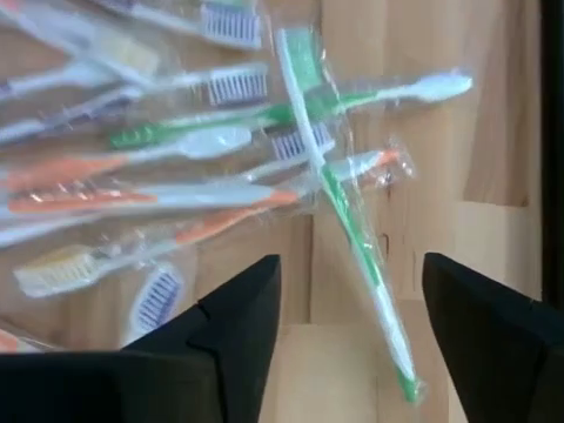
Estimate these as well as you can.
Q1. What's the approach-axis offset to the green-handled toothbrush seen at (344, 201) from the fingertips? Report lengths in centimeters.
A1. 7.3

